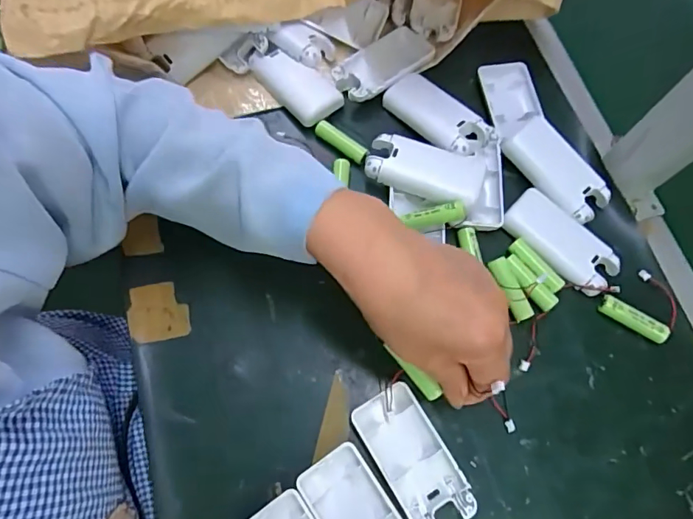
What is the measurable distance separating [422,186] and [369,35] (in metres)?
0.17

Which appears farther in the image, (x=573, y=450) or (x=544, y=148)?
(x=544, y=148)

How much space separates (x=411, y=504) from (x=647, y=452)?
0.17 meters

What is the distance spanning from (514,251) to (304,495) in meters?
0.23

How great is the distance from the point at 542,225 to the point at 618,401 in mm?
141

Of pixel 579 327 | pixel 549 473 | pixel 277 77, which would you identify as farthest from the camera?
pixel 277 77

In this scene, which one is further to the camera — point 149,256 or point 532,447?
point 149,256

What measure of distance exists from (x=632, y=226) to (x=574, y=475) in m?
0.20

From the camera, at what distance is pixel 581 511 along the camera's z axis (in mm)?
313

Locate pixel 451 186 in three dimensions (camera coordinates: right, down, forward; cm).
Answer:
(8.3, -5.8, 36.6)

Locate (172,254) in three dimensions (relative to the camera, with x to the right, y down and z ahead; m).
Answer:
(-0.137, -0.004, 0.364)

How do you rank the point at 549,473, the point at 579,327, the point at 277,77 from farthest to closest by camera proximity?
the point at 277,77
the point at 579,327
the point at 549,473

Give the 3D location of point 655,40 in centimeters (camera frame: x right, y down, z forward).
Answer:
(32.9, -23.3, 49.1)

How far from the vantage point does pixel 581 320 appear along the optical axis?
35.6 centimetres

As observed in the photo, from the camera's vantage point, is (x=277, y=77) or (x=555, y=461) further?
(x=277, y=77)

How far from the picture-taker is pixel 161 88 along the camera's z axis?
29.1cm

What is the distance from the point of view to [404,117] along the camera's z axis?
40.0 cm

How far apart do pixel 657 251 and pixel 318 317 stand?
11.08 inches

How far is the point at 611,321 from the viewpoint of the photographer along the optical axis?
356 mm

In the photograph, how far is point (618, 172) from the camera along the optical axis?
0.38 metres

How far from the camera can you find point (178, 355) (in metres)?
0.34

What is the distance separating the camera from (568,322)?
1.160 ft

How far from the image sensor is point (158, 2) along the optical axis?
0.34 m
